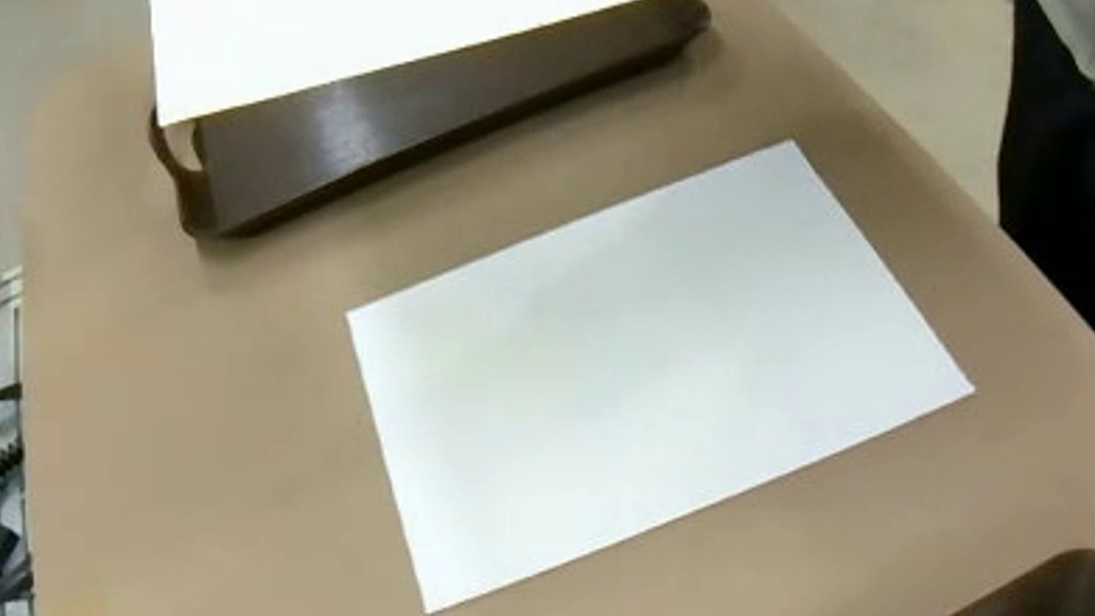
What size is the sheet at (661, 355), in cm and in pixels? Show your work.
Actual span ≈ 29.5 cm
Edge pixels: (387, 466), (882, 266)
Span in pixels = √((882 − 387)² + (466 − 266)²) = 534 px
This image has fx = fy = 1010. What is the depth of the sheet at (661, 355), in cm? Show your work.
Depth = focal length × actual span ÷ span in pixels = 1010 × 29.5 ÷ 534 = 55.8 cm
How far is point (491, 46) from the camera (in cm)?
72.0
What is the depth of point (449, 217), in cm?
63.3
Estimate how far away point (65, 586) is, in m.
0.541
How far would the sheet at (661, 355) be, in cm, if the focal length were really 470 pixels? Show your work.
Depth = focal length × actual span ÷ span in pixels = 470 × 29.5 ÷ 534 = 26.0 cm
